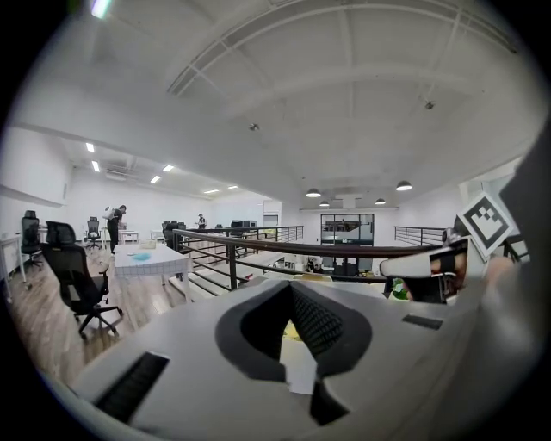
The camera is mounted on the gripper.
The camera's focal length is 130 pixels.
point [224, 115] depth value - 7 feet
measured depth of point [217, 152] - 8 feet
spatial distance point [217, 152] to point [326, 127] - 8 feet
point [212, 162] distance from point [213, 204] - 13 feet
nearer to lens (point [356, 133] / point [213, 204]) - point [356, 133]
